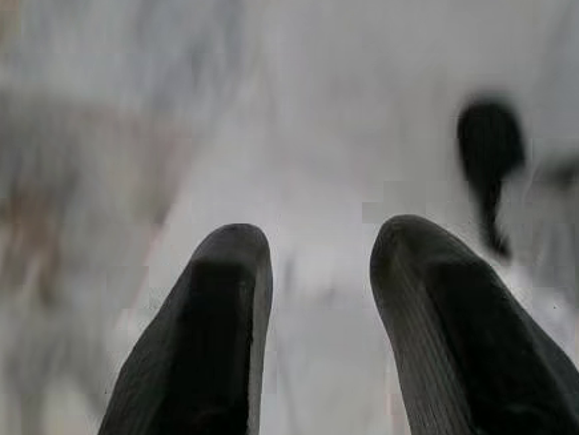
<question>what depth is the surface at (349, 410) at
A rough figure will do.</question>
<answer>75 centimeters</answer>
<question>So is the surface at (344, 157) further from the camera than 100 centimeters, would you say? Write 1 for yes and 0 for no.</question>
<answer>0</answer>
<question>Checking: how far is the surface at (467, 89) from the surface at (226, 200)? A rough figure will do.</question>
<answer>34 centimeters</answer>
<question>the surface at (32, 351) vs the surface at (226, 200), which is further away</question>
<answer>the surface at (32, 351)</answer>
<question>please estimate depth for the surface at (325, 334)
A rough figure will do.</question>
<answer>74 centimeters</answer>
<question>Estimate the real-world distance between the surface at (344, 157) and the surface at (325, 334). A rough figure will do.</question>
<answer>24 centimeters</answer>
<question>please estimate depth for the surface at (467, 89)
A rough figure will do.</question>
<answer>64 centimeters</answer>
